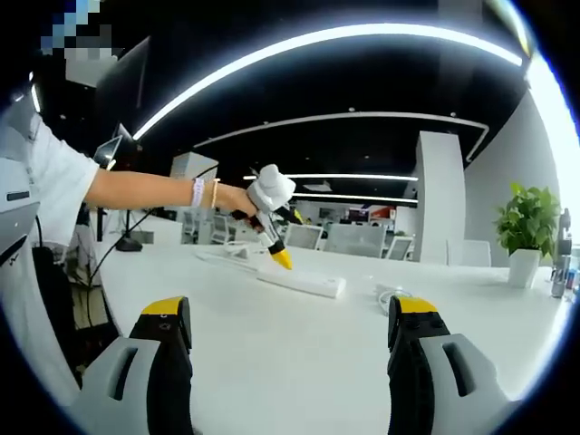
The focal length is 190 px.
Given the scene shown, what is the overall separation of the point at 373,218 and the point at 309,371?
205.88 inches

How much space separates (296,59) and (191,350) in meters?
2.704

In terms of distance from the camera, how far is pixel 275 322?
25.2 centimetres

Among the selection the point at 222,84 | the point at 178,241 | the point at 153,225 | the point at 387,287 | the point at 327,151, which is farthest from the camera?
the point at 327,151

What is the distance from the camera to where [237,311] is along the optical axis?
267 millimetres

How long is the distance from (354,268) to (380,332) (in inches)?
19.59

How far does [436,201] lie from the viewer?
237.1cm

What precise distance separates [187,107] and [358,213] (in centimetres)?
476.9

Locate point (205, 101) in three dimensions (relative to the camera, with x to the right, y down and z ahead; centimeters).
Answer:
(-149.5, -206.7, 274.9)

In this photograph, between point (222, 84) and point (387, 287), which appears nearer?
point (387, 287)

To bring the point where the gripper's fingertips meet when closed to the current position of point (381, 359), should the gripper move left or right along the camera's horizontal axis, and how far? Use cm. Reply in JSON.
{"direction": "right", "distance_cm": 9.6}

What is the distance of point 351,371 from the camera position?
0.141 metres

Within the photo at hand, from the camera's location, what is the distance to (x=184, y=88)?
2015 mm

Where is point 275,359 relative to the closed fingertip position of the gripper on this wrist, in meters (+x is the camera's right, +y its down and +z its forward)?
(-0.025, 0.093, 0.033)

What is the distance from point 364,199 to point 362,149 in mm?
1635

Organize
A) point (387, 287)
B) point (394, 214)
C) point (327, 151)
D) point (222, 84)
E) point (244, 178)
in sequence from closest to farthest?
1. point (387, 287)
2. point (222, 84)
3. point (327, 151)
4. point (394, 214)
5. point (244, 178)

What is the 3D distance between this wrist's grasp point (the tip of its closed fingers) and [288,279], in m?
0.303

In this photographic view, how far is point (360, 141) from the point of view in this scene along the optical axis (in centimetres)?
347.2

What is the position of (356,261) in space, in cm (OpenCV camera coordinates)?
(33.7, 22.0, 89.7)

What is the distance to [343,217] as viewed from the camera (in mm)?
5027

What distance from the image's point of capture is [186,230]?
14.077 ft

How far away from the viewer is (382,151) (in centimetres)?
361.6

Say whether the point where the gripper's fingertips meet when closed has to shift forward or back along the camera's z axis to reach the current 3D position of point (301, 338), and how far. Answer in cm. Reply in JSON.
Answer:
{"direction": "forward", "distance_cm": 8.3}

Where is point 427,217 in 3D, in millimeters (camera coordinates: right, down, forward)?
(2172, -4, 2444)

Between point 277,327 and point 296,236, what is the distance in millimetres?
1869

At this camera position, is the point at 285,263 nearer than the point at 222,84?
Yes

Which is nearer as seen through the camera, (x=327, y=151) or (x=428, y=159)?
(x=428, y=159)
